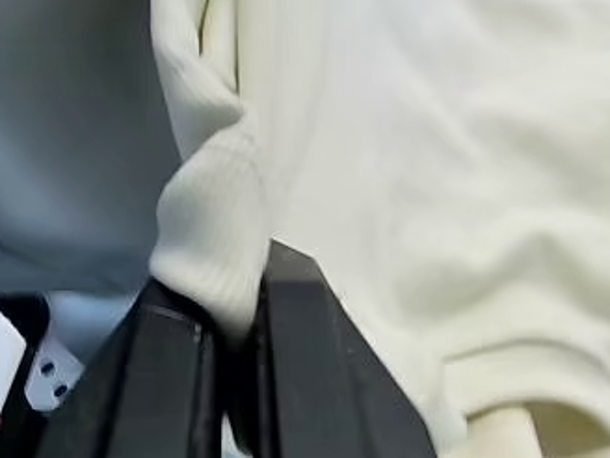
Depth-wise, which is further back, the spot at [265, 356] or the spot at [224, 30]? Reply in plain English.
Looks like the spot at [224, 30].
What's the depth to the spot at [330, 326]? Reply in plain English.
68 mm, roughly.
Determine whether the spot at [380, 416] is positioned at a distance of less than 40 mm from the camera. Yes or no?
No
